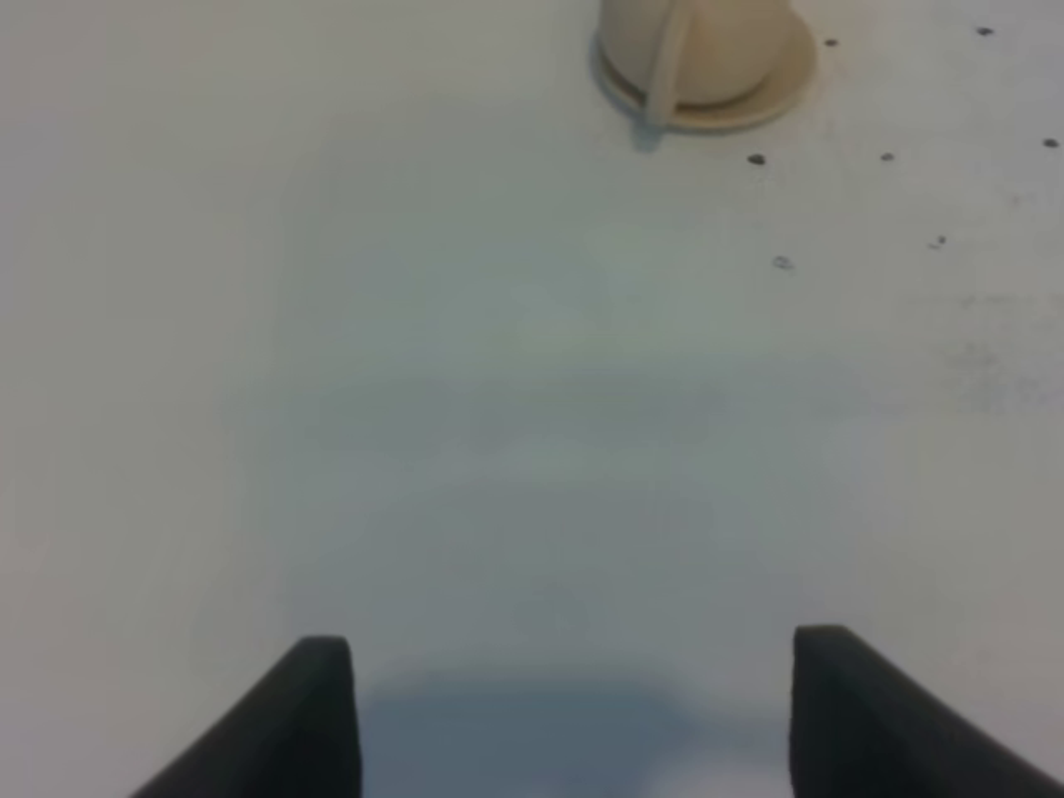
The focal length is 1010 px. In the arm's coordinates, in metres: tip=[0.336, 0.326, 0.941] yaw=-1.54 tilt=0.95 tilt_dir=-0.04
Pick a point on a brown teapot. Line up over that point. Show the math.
Brown teapot: at (699, 47)
Going straight down, the gripper lands: below the picture
Error right in the picture: about 0.087 m
Error up in the picture: about 0.332 m
Picture right, in the arm's axes = (cos(yaw), sin(yaw)) = (cos(-1.54), sin(-1.54)) = (0.031, -1.000)
Picture up, in the arm's axes = (-sin(yaw), cos(yaw)) = (1.000, 0.031)
Move = error right * picture right + error up * picture up = 0.087 * (0.031, -1.000) + 0.332 * (1.000, 0.031) = (0.335, -0.077) m
Target = tip + move = (0.336, 0.326) + (0.335, -0.077) = (0.671, 0.249) m
Distance to move = sqrt(0.335^2 + (-0.077)^2) = 0.344 m
Lined up before the move (within 0.02 m)? 0.344 >= 0.02, so no
